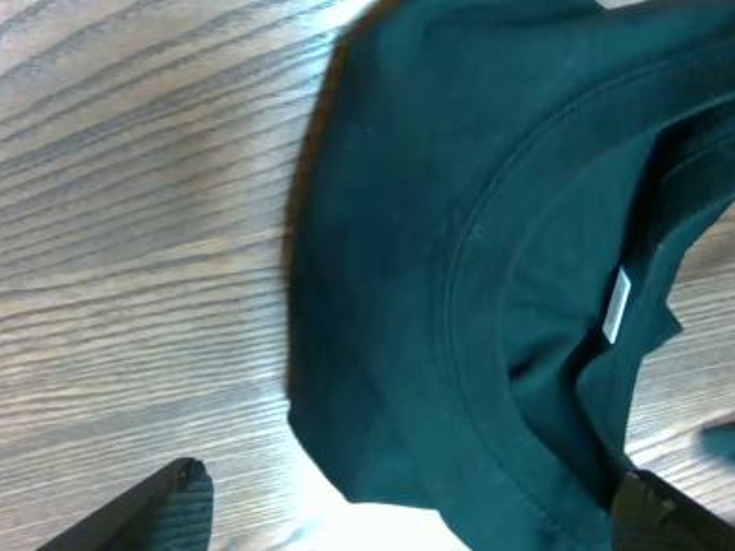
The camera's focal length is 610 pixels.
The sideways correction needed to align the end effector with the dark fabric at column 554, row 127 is 5.0 centimeters to the right.
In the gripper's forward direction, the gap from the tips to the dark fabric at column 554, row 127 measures 15.2 centimeters.
